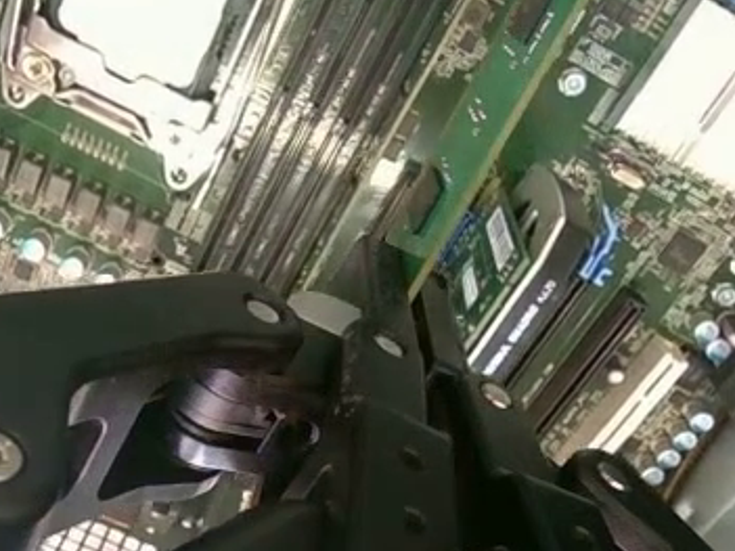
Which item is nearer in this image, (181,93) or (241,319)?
(241,319)

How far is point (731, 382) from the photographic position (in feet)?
0.901

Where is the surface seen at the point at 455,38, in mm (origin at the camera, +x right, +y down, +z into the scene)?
(25, -68, 247)

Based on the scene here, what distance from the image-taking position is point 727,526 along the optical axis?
274 millimetres

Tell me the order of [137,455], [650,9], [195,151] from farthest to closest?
[195,151] → [650,9] → [137,455]

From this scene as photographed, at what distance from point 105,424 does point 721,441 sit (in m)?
0.257

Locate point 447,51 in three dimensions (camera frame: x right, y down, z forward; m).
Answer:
(0.023, -0.065, 0.248)

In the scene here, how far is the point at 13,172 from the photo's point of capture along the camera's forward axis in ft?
0.886

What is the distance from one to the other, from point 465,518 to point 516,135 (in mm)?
169

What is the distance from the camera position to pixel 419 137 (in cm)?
26.0

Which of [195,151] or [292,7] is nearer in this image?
[292,7]

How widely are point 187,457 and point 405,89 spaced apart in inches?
6.60

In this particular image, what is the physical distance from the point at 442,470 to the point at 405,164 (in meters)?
0.177

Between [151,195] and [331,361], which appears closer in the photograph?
[331,361]

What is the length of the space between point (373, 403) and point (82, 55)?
0.187 metres

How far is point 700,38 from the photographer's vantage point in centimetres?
23.3

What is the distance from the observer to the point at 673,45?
0.767 feet

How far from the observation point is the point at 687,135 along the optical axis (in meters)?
0.245

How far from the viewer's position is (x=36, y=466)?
7.3 centimetres

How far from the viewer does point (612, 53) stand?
247 mm

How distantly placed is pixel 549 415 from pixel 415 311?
159 millimetres

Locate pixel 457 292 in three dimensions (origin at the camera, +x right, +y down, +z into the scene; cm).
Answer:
(2.5, 0.5, 23.4)

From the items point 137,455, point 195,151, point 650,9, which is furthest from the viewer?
point 195,151
